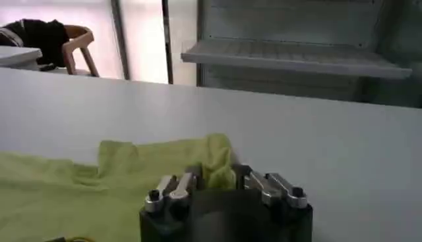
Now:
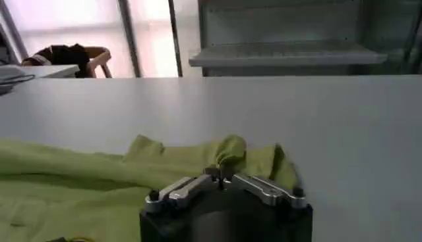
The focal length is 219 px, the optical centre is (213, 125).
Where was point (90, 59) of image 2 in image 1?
[70, 39]
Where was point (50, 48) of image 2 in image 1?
[21, 23]
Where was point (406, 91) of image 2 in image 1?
out of view
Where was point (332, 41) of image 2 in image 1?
[344, 46]
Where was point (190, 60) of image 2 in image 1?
[183, 55]
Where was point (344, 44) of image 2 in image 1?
[358, 51]
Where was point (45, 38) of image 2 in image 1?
[18, 9]
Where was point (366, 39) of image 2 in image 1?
[382, 48]
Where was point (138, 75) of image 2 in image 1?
[125, 63]
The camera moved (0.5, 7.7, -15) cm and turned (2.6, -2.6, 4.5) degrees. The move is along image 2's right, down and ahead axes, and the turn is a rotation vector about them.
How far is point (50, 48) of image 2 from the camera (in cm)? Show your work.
Same point in image 1: (21, 23)
Lens distortion: small
With the camera's turn undone = (21, 23) rotated by (-2.6, 2.6, -4.5) degrees = (35, 52)
Parallax in x = 35 - 50 = -15 px
Pixels from centre = 35 - 213 = -178 px
Depth = (focal length * move right - pixels from centre * move ahead) / parallax = (219 * 0.5 - (-178) * (-15)) / (-15) = (109.5 - 2670) / (-15) = -2560.5 / (-15) = 170.7 cm
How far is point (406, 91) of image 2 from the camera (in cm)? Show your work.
Same point in image 1: out of view, so can't triangulate
Estimated depth ≈ 41.0 cm
